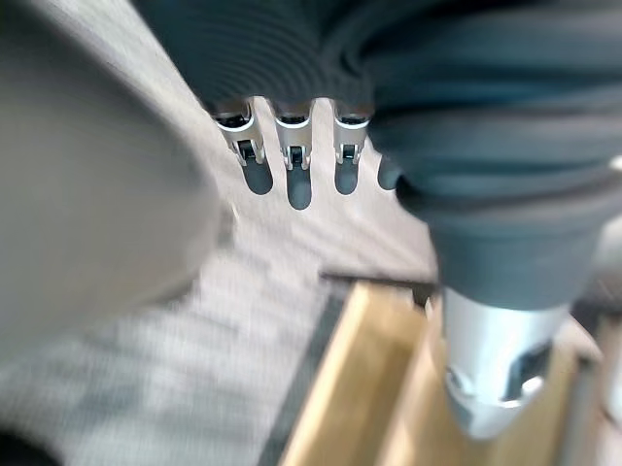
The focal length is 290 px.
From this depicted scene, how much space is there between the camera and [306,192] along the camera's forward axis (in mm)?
164

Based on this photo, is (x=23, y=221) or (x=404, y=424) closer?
(x=23, y=221)

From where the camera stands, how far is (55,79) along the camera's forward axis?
0.079 meters

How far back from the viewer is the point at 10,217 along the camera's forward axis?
7.3cm

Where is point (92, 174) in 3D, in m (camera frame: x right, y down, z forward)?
(-0.071, -0.021, 0.092)

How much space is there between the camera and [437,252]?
64 mm

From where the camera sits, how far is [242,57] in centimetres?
6.6

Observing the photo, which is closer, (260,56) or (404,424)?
(260,56)

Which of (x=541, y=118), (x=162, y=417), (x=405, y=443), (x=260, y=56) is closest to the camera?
(x=541, y=118)

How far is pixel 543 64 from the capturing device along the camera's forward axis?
3.6 cm

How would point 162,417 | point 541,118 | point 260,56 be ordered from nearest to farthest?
point 541,118
point 260,56
point 162,417

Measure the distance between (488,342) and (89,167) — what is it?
0.389 ft

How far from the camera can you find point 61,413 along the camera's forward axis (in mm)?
364

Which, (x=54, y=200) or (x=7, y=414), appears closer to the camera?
(x=54, y=200)

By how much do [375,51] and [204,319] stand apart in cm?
47.9

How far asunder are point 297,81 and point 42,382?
0.486 meters

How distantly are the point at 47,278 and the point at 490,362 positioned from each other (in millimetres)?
118

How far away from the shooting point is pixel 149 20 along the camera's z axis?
0.058 meters

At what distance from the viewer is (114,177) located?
0.100 meters

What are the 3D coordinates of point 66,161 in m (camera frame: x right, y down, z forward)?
(-0.071, -0.022, 0.083)

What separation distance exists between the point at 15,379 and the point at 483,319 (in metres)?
0.505

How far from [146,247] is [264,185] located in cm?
7.0

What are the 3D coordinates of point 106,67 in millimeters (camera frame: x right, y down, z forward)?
(-73, -60, 101)
